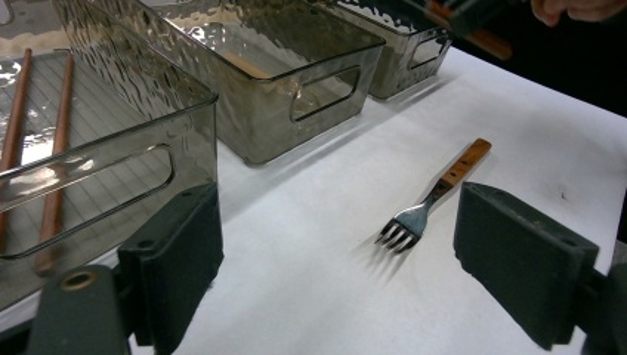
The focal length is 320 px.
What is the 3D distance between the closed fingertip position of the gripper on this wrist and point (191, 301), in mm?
58

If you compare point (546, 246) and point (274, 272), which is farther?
point (274, 272)

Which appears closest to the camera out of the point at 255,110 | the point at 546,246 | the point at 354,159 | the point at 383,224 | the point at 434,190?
the point at 546,246

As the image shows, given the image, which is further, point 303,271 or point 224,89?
point 224,89

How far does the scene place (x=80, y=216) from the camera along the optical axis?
0.192m

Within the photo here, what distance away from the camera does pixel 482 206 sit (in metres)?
0.085

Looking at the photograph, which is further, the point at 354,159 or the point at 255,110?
the point at 354,159

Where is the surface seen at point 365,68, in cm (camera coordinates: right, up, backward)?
(4.7, 9.8, -28.7)

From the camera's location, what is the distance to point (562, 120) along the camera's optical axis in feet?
1.358

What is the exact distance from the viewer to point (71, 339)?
0.151 ft

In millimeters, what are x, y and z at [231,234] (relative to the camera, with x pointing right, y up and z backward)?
(-53, -36, -207)

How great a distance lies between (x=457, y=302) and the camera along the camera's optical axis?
7.84 inches

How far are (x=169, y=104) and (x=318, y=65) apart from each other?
0.110 meters

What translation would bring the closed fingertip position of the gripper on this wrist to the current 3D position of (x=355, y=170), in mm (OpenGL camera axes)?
(26, 13, -159)

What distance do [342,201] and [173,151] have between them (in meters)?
0.124

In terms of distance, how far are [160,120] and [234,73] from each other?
0.069 metres

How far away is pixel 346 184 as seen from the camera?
0.259m

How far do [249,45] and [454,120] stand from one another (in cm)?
26.9

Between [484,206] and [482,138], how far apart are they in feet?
0.986

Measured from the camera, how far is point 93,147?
13.8 cm

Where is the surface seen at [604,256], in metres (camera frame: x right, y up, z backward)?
(0.227, -0.062, -0.249)

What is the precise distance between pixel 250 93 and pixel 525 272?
0.588 ft

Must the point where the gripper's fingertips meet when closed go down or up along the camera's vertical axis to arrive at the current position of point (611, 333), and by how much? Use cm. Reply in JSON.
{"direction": "down", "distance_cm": 2.0}

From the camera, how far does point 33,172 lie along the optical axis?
0.125 metres

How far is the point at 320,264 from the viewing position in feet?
0.665

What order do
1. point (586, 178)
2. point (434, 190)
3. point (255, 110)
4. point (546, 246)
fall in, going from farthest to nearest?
1. point (586, 178)
2. point (434, 190)
3. point (255, 110)
4. point (546, 246)

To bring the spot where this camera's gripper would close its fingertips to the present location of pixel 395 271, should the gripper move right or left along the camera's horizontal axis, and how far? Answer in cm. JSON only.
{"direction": "right", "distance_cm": 4.4}
